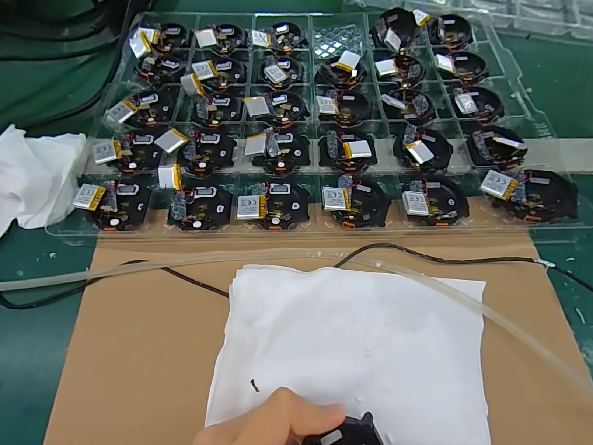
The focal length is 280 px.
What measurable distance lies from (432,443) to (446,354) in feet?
0.176

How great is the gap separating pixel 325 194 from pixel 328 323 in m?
0.102

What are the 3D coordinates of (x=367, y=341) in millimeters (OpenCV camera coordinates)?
(52, 85, 204)

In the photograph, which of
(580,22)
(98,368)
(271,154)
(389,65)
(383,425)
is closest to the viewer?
(383,425)

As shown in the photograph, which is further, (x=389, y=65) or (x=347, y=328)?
(x=389, y=65)

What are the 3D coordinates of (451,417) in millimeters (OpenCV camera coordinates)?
(100, 125, 183)

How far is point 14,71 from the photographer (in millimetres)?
428

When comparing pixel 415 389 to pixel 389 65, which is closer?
pixel 415 389

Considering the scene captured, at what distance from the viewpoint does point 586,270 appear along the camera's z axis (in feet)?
0.755

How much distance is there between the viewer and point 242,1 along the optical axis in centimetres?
53.2

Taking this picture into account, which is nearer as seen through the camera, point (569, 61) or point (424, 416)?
point (424, 416)

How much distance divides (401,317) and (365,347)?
0.116ft

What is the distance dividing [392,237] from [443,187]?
7.0 centimetres

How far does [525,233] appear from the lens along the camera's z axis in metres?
0.238

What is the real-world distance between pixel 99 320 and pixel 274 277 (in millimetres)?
135

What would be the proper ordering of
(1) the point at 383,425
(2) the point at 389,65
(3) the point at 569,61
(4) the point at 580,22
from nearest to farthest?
(1) the point at 383,425 → (2) the point at 389,65 → (4) the point at 580,22 → (3) the point at 569,61

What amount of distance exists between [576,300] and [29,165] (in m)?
0.464

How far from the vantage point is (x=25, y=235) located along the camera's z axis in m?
0.248

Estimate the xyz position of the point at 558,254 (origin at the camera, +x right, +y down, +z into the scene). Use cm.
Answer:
(22.6, 2.7, 23.9)

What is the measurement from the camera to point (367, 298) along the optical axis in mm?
214

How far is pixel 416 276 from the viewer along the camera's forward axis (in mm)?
220

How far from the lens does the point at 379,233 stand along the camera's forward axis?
23.9 cm

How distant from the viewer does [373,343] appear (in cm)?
20.4
